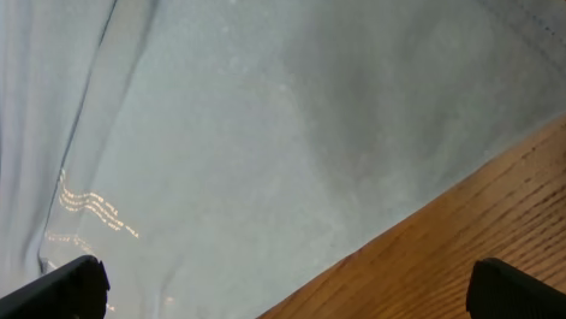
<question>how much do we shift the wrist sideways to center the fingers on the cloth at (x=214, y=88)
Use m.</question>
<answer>0.036 m left</answer>
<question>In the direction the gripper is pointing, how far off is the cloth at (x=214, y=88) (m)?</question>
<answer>0.111 m</answer>
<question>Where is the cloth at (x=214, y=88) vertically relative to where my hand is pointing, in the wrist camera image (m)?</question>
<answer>0.012 m up</answer>
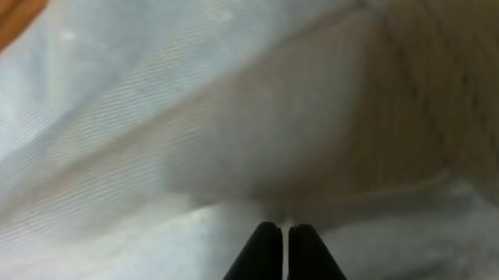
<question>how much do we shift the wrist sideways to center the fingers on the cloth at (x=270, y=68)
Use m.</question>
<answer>0.003 m left</answer>
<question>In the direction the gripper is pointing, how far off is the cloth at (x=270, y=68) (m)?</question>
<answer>0.015 m</answer>
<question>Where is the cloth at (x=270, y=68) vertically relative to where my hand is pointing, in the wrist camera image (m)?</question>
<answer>0.037 m up</answer>
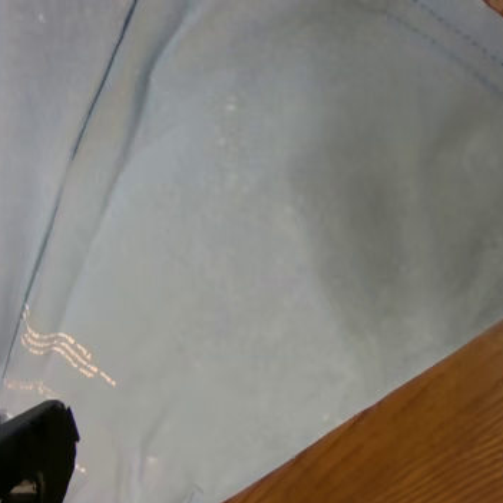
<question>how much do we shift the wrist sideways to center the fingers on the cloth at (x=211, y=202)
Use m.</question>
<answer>0.033 m left</answer>
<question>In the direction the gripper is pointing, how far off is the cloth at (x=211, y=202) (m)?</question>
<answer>0.110 m</answer>
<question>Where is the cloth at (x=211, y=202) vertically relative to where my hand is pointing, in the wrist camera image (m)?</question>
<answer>0.012 m up</answer>
